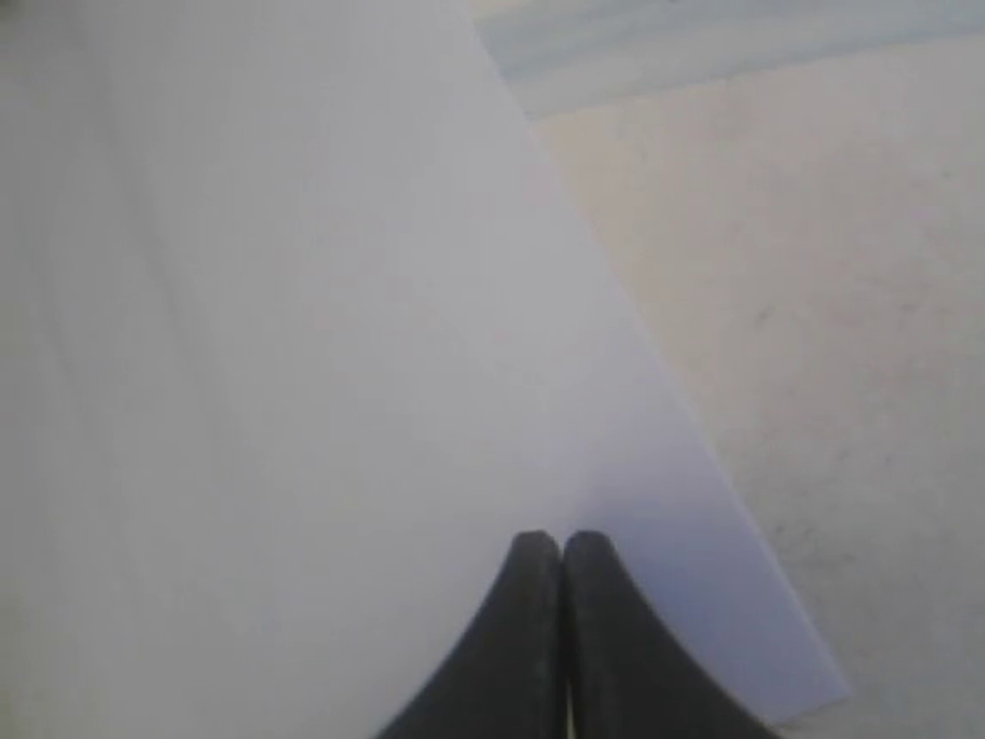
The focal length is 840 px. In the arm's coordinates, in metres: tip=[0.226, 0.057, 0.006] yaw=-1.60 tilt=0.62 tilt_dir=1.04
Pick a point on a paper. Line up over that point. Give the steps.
Paper: at (327, 348)
Going straight down, the gripper lands at: (573, 604)
Gap right in the image ≈ -0.052 m
Gap up in the image ≈ 0.035 m
Image right, in the arm's axes = (cos(yaw), sin(yaw)) = (cos(-1.60), sin(-1.60)) = (-0.029, -1.000)
Image up, in the arm's axes = (-sin(yaw), cos(yaw)) = (1.000, -0.029)
Move = gap right × image right + gap up × image up = -0.052 × (-0.029, -1.000) + 0.035 × (1.000, -0.029) = (0.037, 0.051) m
New position = tip + move = (0.226, 0.057) + (0.037, 0.051) = (0.263, 0.108) m
Distance to move = √(0.037² + 0.051²) = 0.063 m
Already lined up (within 0.02 m)? 0.063 ≥ 0.02, so no
